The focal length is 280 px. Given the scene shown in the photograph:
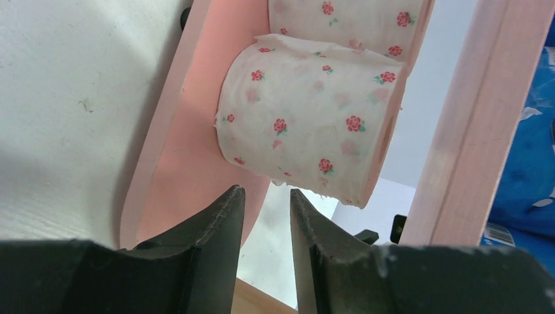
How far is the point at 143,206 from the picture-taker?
0.175 m

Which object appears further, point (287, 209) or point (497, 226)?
point (287, 209)

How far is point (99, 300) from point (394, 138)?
33.89 inches

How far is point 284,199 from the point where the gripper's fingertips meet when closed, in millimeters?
342

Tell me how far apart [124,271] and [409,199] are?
1.077 meters

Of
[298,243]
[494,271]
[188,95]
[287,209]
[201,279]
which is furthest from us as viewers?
[287,209]

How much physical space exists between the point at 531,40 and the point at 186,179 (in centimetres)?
19.7

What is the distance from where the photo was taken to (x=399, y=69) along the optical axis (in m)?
0.177

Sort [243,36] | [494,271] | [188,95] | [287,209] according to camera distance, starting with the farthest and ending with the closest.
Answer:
[287,209] > [243,36] > [188,95] > [494,271]

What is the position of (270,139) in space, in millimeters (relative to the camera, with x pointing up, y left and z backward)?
(15, 4, -198)

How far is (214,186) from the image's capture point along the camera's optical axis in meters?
0.238

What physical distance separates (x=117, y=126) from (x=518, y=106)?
0.201 meters

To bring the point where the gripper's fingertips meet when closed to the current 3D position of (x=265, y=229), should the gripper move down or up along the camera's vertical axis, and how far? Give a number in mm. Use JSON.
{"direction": "down", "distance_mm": 93}

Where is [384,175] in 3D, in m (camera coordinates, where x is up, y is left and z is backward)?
(-0.054, -0.393, -1.023)

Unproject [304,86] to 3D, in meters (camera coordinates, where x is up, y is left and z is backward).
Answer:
(0.050, -0.019, -0.188)

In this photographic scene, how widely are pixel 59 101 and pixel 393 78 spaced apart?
18.5 cm

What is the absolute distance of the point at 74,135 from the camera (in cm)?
15.3

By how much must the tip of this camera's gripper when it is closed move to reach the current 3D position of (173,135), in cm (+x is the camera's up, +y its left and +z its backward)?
(3.3, 6.0, -3.1)

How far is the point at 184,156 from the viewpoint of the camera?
0.640 feet

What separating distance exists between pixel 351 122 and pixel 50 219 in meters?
0.180

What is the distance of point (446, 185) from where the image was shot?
113 mm

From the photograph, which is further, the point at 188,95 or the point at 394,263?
the point at 188,95

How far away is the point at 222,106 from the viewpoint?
20.9 centimetres

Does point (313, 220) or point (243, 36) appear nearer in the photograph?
point (313, 220)

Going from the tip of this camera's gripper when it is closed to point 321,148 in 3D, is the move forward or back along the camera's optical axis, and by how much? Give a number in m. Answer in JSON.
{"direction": "forward", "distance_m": 0.032}

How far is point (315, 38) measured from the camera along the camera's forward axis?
0.728 feet

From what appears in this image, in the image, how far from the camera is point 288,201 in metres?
0.509
